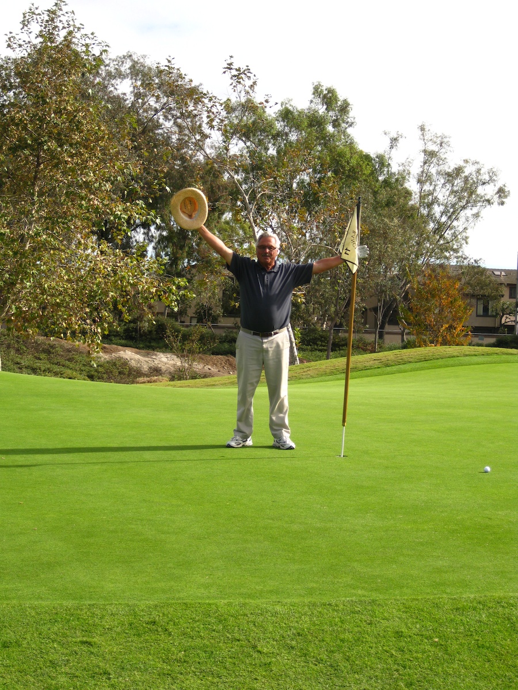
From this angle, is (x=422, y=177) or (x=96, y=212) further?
(x=422, y=177)

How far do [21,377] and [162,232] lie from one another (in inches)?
1217

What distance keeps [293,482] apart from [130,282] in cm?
1130

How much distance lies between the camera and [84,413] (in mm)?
10094

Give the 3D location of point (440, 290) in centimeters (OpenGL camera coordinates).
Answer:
(981, 298, -3956)

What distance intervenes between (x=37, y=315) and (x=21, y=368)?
16.3 m

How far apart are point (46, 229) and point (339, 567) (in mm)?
14167

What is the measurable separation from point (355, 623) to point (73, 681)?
125cm

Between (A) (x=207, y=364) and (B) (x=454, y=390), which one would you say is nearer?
(B) (x=454, y=390)

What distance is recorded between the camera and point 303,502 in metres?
5.37

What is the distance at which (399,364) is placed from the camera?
25.2m

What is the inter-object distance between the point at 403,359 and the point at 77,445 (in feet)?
63.7

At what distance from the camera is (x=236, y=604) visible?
11.3 feet

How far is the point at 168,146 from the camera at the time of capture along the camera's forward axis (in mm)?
37500

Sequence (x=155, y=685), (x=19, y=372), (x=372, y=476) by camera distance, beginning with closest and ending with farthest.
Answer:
(x=155, y=685)
(x=372, y=476)
(x=19, y=372)

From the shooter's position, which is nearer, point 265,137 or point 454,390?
point 454,390

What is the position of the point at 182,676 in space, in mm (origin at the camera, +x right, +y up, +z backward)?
(-303, -1310, -2883)

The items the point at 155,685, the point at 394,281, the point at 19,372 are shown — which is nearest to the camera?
the point at 155,685

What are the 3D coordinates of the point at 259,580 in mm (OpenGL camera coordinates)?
(4, -1218, -3773)

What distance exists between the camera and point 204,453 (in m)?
7.43

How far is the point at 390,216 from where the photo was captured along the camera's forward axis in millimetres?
48062

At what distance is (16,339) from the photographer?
33.9 metres

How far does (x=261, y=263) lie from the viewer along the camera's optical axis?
315 inches
